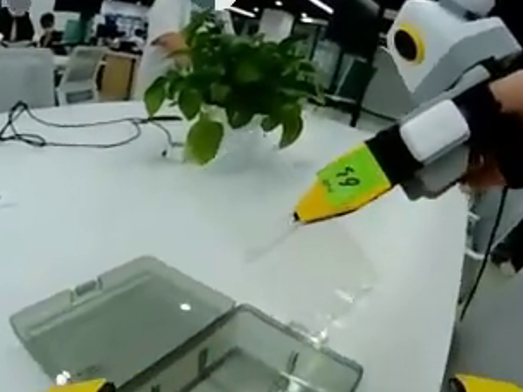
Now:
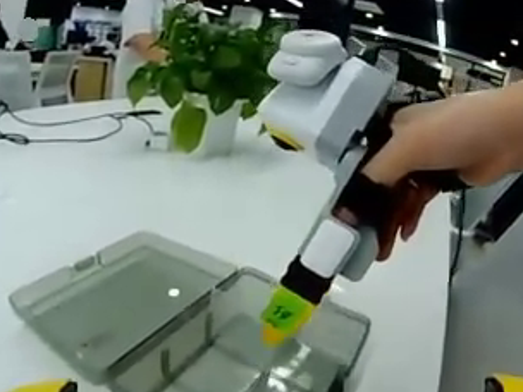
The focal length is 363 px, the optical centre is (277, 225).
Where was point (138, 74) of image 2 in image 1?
[157, 83]
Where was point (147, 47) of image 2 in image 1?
[174, 47]
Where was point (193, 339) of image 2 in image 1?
[186, 373]
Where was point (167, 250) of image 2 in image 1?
[169, 277]
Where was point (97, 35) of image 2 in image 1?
[126, 30]
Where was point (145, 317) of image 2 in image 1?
[142, 349]
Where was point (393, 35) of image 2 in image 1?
hidden
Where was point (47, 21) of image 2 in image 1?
[76, 15]
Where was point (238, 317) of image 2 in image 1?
[233, 353]
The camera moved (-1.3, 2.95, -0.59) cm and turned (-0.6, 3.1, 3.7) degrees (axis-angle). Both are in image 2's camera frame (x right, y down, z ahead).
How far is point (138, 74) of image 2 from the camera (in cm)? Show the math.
Same point in image 1: (157, 83)
Lens distortion: too large to triangulate
Depth by eye ≈ 61.1 cm
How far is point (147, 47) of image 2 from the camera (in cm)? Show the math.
Same point in image 1: (174, 47)
Lens distortion: too large to triangulate
Depth by eye ≈ 130.5 cm
